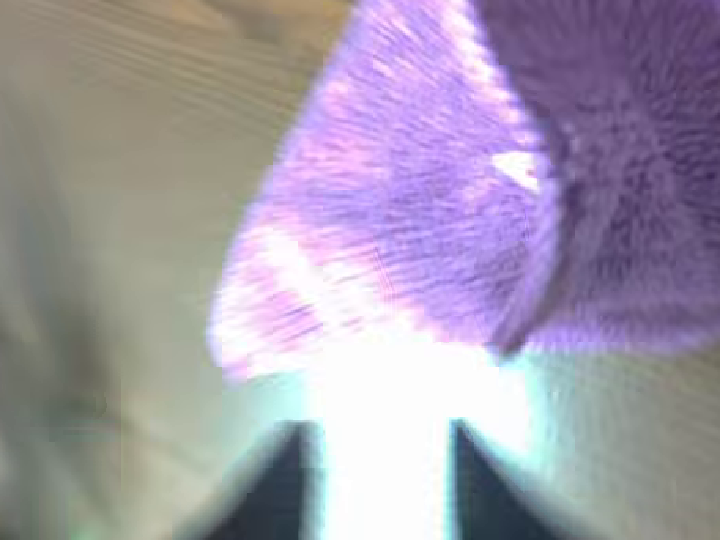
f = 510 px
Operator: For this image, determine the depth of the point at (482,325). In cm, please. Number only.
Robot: 14.1
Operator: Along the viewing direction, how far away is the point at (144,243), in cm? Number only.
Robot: 21.8
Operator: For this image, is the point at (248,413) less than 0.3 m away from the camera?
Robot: Yes
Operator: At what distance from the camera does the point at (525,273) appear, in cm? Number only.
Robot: 13.1
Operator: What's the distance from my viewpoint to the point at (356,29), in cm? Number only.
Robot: 15.1
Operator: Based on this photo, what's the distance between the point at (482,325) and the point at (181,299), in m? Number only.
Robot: 0.129
